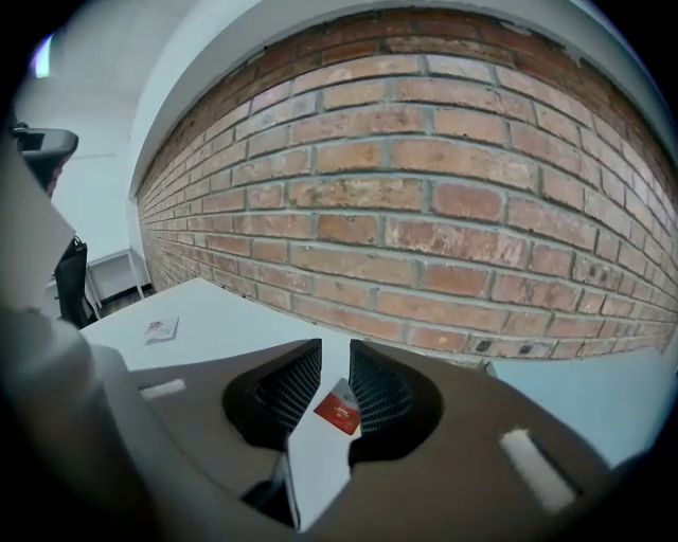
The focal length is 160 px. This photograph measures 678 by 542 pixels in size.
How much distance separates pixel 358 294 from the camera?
282 mm

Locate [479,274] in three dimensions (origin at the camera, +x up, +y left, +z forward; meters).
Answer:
(-0.014, -0.213, 0.194)

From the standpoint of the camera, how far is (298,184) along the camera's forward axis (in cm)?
26.6

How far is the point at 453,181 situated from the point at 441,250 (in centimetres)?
10.0

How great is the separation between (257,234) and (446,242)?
0.366m

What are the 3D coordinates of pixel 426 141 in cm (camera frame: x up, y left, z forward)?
(17.5, -12.4, 17.3)

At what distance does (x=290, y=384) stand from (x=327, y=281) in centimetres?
22.9

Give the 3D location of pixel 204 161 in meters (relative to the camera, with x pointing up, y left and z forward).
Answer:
(0.326, 0.416, 0.358)

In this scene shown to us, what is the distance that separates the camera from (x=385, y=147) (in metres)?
0.197

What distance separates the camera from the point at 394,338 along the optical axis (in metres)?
0.278

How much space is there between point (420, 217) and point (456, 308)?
15.9 cm

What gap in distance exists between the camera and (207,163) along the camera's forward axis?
355mm

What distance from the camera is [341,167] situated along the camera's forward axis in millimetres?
230

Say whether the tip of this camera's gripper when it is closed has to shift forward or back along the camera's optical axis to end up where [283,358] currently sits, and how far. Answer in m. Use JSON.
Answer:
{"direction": "back", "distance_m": 0.032}

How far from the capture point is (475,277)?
197 mm

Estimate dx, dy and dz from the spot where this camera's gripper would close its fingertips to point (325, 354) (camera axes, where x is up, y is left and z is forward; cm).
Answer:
(-11.1, 1.5, 16.3)

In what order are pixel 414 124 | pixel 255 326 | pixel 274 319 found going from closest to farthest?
pixel 414 124 → pixel 255 326 → pixel 274 319

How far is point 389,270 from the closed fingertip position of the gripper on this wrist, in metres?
0.173

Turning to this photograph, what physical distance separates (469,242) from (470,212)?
0.143 feet

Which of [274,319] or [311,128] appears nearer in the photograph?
[311,128]

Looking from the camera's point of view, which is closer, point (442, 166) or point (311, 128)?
point (442, 166)

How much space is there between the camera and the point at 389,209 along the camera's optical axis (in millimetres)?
222

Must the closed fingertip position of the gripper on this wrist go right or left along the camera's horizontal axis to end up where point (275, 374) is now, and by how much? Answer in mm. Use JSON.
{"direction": "left", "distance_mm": 22}

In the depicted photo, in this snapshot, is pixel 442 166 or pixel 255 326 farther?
pixel 255 326

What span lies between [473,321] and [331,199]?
1.038 feet

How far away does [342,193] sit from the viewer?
9.51 inches

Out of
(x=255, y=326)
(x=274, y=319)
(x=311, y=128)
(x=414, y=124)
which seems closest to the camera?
(x=414, y=124)
